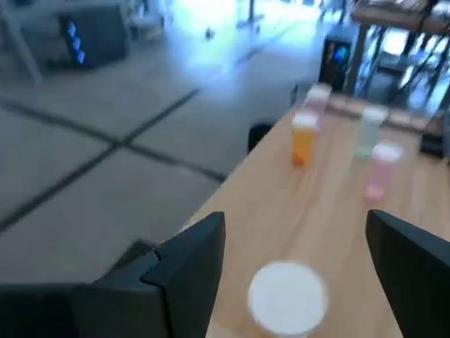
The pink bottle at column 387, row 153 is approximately 2.3 centimeters in width.
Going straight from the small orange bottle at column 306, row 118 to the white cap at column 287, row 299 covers 19.4 centimeters.
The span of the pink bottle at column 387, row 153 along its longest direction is 6.6 centimeters.
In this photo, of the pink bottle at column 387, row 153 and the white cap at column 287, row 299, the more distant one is the pink bottle.
